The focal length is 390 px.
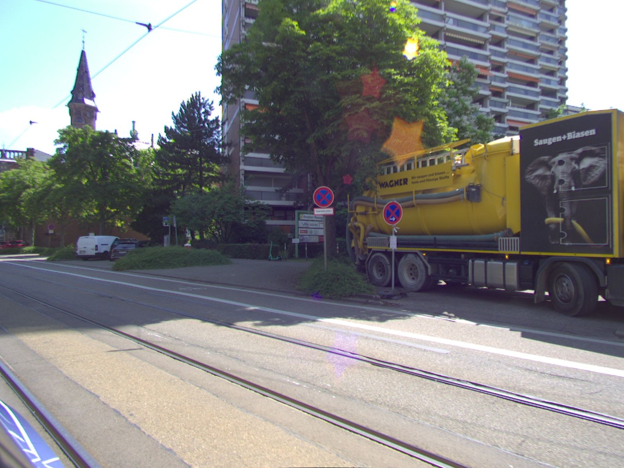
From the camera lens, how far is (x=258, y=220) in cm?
2865

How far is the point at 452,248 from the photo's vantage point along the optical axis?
31.7 ft

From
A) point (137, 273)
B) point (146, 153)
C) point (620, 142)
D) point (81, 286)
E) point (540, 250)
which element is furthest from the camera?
point (146, 153)

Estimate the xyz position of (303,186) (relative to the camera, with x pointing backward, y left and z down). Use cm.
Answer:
(-3411, 73, -403)

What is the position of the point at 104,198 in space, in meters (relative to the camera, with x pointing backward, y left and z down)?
(-30.38, 15.79, -2.60)

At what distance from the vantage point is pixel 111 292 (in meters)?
11.3

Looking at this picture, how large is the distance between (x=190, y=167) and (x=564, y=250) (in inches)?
1279

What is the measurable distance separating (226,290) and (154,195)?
28545 mm

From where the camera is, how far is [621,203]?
21.5ft

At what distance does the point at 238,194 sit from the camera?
30.2m

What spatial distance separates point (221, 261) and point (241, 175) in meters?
12.8

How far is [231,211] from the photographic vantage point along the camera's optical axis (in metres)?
27.4

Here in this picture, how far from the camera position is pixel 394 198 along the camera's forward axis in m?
11.6

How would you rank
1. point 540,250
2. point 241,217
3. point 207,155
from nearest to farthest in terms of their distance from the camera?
point 540,250 < point 241,217 < point 207,155

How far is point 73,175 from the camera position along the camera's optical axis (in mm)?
30556

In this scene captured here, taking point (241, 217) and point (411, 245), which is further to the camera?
point (241, 217)

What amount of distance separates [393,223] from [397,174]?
214 cm

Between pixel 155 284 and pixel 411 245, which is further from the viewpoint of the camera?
pixel 155 284

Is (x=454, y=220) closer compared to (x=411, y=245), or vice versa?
(x=454, y=220)

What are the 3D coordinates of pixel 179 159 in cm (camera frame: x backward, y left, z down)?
(-3424, 1143, -628)

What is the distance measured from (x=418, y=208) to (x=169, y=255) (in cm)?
1494

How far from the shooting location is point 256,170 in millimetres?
32964

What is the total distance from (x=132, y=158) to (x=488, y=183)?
31.9 m
